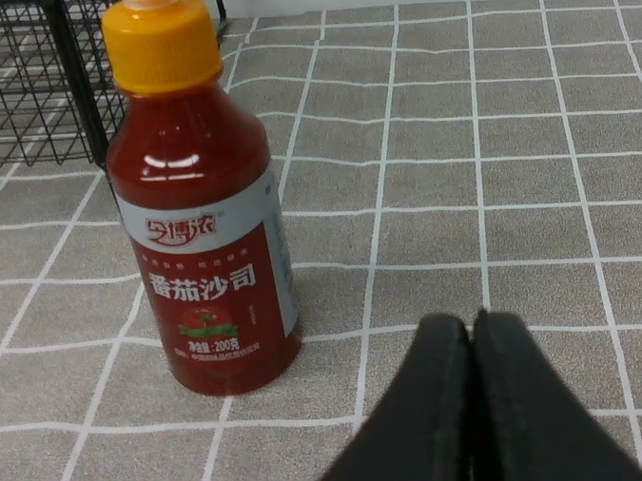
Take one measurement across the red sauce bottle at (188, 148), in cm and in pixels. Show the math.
Physical span: about 5.2 cm
Edges: (107, 175), (262, 125)
Span in pixels = sqrt((262 - 107)^2 + (175 - 125)^2) = 163 px
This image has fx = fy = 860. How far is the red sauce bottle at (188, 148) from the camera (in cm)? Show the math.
Distance = focal length * physical span / span in pixels = 860 * 5.2 / 163 = 27.4 cm
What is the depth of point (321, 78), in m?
0.52
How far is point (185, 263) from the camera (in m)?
0.29
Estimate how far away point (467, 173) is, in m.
0.44
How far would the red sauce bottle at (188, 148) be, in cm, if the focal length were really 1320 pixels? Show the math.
Distance = focal length * physical span / span in pixels = 1320 * 5.2 / 163 = 42.1 cm
